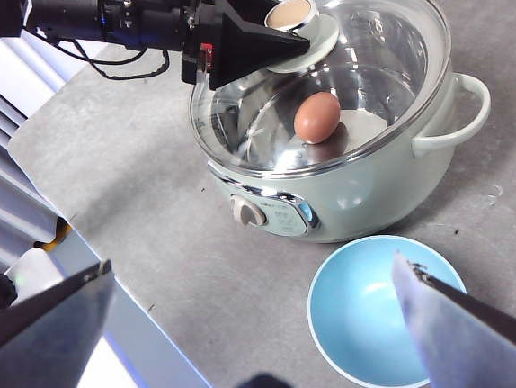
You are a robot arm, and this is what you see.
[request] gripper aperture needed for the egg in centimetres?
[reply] 4.3
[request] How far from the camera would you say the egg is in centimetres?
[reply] 40.3
